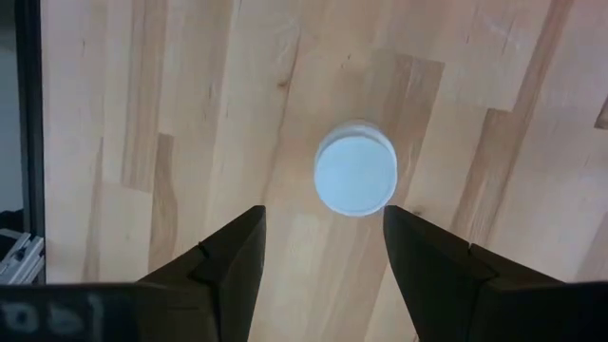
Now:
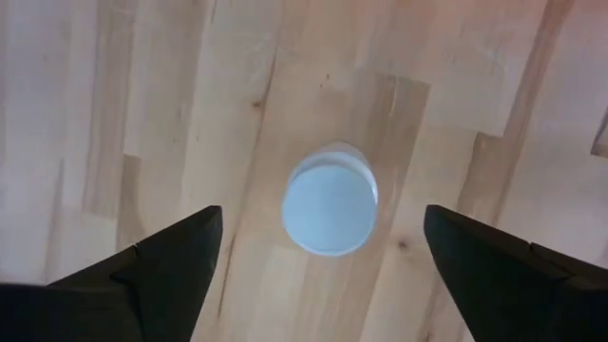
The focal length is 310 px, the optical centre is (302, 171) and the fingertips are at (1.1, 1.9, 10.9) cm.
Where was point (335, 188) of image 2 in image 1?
[361, 157]
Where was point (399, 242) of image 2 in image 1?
[414, 208]
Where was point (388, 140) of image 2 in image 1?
[404, 115]
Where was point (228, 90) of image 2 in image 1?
[255, 72]
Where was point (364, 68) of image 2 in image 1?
[382, 50]
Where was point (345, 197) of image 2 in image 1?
[370, 163]
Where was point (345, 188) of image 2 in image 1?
[369, 157]
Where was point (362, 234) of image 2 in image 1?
[382, 197]
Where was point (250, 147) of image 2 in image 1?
[276, 125]
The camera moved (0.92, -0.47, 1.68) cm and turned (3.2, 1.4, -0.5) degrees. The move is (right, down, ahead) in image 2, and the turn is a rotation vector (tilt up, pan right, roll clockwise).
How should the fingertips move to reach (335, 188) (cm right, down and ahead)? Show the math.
Same point in image 1: (361, 157)
Lens distortion: small
Corrected for the turn = (361, 157) rotated by (-3.2, -1.4, 0.5) degrees = (353, 175)
Shift in x = 353 - 335 = 18 px
Pixels from centre = 353 - 302 = 51 px
Depth = (focal length * move right - pixels from centre * move ahead) / shift = (310 * 0.92 - 51 * 1.68) / 18 = (285.2 - 85.68) / 18 = 199.52 / 18 = 11.1 cm
Right of the camera = (x - centre x) * depth / focal length = (335 - 302) * 11.1 / 310 = 1.2 cm
Down from the camera = (y - centre y) * depth / focal length = (188 - 171) * 11.1 / 310 = 0.6 cm
Offset = (right, down, depth) - fingertips = (1.2, 0.6, 11.1) - (1.1, 1.9, 10.9) = (0.1, -1.3, 0.2) cm
Between the fingers? maybe
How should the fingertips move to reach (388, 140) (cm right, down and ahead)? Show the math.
Same point in image 1: (404, 115)
Lens distortion: small
Corrected for the turn = (404, 115) rotated by (-3.2, -1.4, 0.5) degrees = (395, 134)
Shift in x = 395 - 388 = 7 px, too small to triangulate
Estimated depth ≈ 17.3 cm
Right of the camera = (x - centre x) * depth / focal length = (388 - 302) * 17.3 / 310 = 4.8 cm
Down from the camera = (y - centre y) * depth / focal length = (140 - 171) * 17.3 / 310 = -1.7 cm
Offset = (right, down, depth) - fingertips = (4.8, -1.7, 17.3) - (1.1, 1.9, 10.9) = (3.7, -3.6, 6.4) cm
Between the fingers? no
